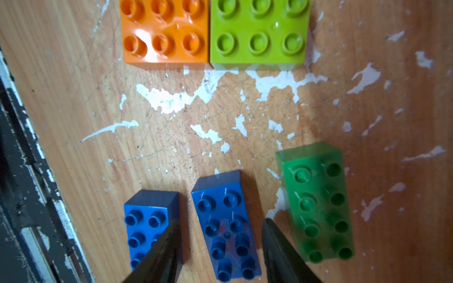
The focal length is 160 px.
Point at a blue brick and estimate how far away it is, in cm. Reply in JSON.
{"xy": [220, 203], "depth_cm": 9.8}
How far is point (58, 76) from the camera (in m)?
0.117
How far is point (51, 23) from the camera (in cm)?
11.0
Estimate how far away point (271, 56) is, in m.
0.080
